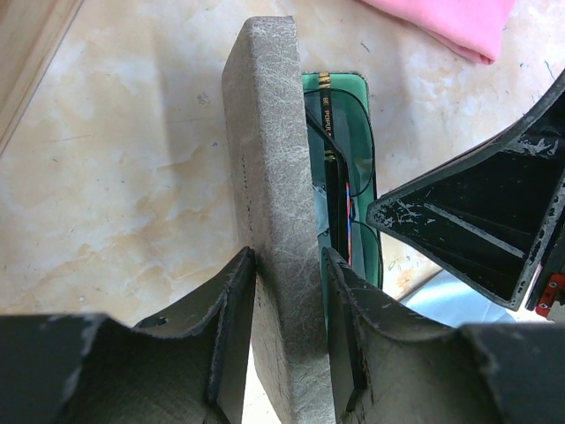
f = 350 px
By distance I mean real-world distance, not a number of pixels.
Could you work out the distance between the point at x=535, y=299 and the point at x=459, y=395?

11.8 centimetres

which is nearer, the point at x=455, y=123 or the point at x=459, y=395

the point at x=459, y=395

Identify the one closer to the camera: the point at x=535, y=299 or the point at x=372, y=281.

the point at x=535, y=299

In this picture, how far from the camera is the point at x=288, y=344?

12.0 centimetres

